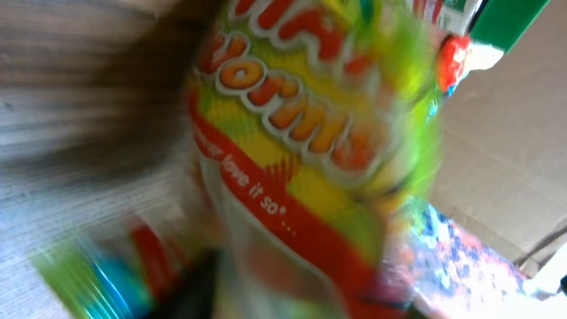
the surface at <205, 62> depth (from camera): 3 inches
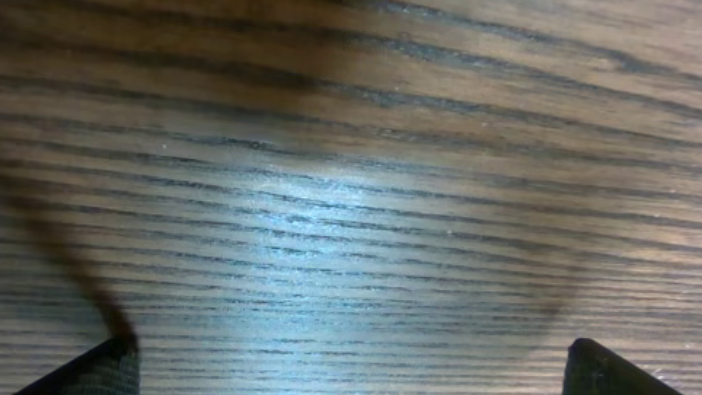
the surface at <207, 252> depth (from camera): 3 inches
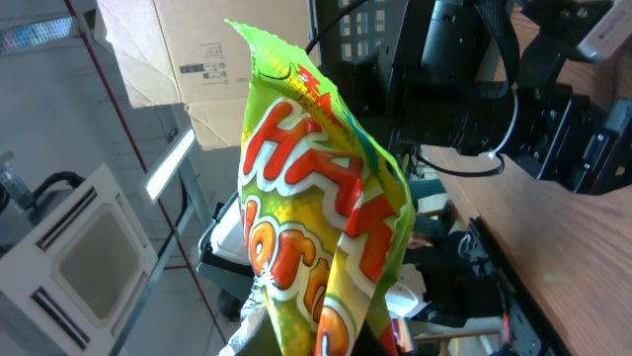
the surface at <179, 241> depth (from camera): 132 inches
